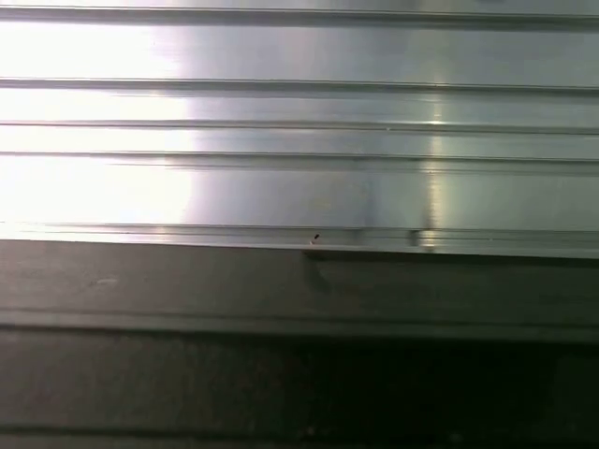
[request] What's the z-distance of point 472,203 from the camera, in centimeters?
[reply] about 22 cm
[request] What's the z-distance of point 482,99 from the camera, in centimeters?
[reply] about 20 cm
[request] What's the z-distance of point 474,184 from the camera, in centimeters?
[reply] about 22 cm
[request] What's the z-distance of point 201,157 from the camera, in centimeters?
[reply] about 21 cm
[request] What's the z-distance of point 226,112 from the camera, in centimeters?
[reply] about 20 cm
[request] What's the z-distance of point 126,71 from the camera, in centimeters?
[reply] about 20 cm
